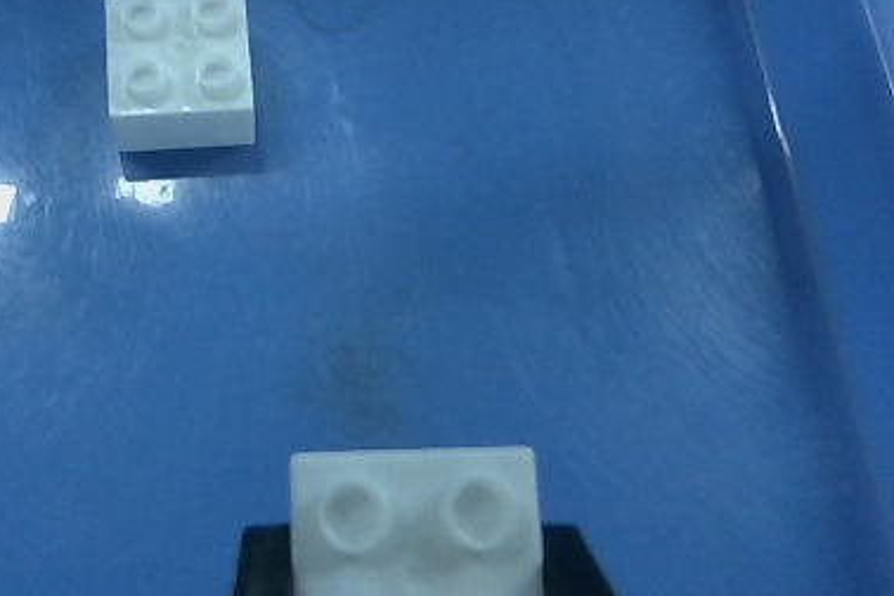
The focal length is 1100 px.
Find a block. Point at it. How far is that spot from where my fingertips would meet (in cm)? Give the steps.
Where the fingertips would meet: pixel (412, 594), depth ≈ 16.0 cm
Block: pixel (412, 542), depth ≈ 13.9 cm
Forward = object depth − fingertip depth = 13.9 − 16.0 = -2.1 cm
Right of the fingertips ≈ -0.1 cm
Down from the fingertips ≈ -1.4 cm
Distance = √(forward² + right² + down²) = √((-2.1)² + (-0.1)² + (-1.4)²) = 2.5 cm
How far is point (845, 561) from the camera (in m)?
0.237
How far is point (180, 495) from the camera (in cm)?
23.4
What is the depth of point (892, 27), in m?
0.249
